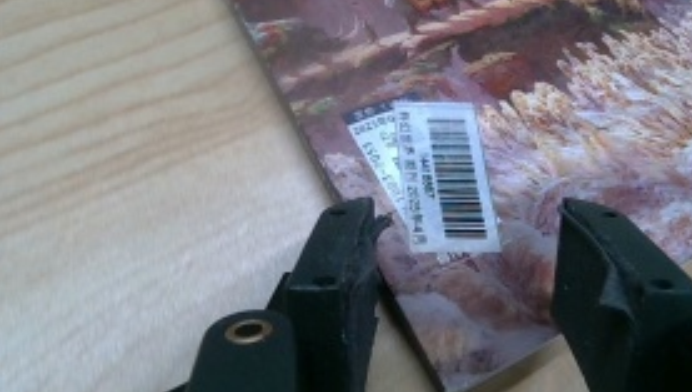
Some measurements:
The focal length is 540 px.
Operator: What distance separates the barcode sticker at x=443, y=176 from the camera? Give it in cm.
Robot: The distance between the lens and the barcode sticker at x=443, y=176 is 10.3 cm.
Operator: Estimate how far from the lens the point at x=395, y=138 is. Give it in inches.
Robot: The camera sees the point at x=395, y=138 at a depth of 4.2 in.
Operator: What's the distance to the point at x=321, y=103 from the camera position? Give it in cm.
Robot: The range from the camera to the point at x=321, y=103 is 12.0 cm.
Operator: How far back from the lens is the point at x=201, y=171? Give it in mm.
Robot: The depth of the point at x=201, y=171 is 121 mm.
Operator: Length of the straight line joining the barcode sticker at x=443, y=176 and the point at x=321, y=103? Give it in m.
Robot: The barcode sticker at x=443, y=176 and the point at x=321, y=103 sit about 0.034 m from each other.
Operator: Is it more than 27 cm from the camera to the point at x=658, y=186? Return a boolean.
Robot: False
